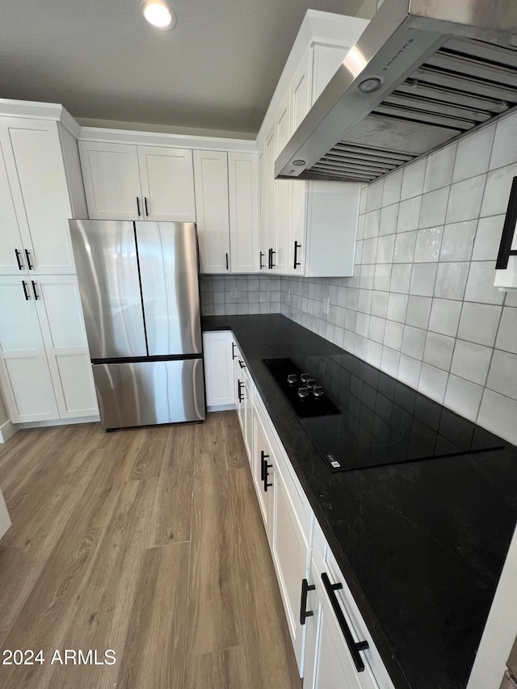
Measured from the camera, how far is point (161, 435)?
2.44m

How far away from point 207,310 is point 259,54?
2.00 meters

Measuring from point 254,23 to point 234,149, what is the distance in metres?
0.96

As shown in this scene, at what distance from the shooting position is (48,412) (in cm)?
250

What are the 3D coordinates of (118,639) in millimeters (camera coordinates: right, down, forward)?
(-555, 1168, 1082)

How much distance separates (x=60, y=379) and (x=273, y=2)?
2.96 m

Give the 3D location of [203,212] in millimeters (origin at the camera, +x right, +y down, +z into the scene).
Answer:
(-512, -1226, 2527)

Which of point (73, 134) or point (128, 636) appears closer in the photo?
point (128, 636)

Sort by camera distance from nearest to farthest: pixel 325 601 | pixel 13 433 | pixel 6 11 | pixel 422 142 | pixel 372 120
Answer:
pixel 325 601 < pixel 372 120 < pixel 422 142 < pixel 6 11 < pixel 13 433

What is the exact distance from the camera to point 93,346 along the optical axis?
2.27 m

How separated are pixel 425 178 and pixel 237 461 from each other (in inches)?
79.4

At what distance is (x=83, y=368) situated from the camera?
97.3 inches

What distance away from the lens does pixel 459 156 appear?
3.11 ft

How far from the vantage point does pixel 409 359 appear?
1.22 m

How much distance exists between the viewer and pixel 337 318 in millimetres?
1837

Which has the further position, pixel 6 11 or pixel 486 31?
pixel 6 11

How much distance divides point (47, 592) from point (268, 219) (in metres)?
2.62

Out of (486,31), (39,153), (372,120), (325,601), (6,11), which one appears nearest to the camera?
(486,31)

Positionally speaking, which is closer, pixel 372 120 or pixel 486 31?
pixel 486 31

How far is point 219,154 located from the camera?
2.43 metres

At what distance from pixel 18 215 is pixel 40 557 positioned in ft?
7.66

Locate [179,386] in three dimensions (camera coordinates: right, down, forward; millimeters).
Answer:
(-717, 382, 2486)

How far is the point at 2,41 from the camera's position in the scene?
1615 mm
